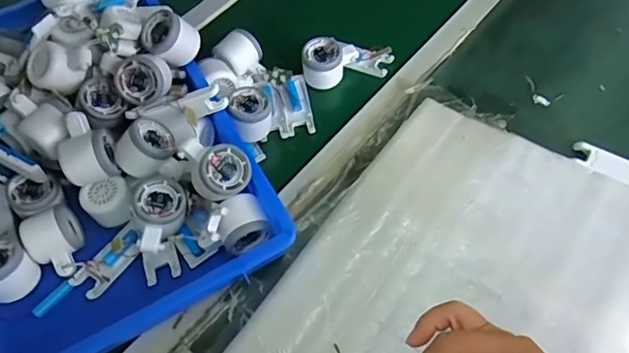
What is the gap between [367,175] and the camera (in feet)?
2.105

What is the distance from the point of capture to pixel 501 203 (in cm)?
59.9

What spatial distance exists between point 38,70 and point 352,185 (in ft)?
1.360

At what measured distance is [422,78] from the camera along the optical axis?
2.371 feet

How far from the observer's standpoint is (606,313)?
540 mm

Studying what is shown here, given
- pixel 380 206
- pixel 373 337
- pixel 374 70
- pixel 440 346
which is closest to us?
pixel 440 346

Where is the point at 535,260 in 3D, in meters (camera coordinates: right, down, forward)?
(0.253, 0.096, 0.567)

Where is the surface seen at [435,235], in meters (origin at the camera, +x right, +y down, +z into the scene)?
(0.144, 0.070, 0.588)

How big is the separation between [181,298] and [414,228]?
28.6cm

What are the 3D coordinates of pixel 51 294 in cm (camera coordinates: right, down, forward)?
(-30.6, 13.7, 57.6)

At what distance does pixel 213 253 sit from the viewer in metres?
0.587

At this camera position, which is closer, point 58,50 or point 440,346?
point 440,346

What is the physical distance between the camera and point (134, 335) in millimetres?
559

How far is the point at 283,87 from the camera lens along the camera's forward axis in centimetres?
71.0

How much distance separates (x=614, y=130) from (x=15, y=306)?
0.774 m

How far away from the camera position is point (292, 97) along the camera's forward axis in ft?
2.335

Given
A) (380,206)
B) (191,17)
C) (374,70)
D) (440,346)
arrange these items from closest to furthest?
1. (440,346)
2. (380,206)
3. (374,70)
4. (191,17)

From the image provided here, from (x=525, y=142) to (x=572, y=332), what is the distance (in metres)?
0.241

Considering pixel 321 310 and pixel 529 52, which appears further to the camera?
pixel 529 52

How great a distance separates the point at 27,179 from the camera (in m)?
0.605

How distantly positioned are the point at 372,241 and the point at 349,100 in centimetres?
25.5

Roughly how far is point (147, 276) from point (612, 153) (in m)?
0.598

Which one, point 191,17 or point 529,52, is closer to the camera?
point 529,52
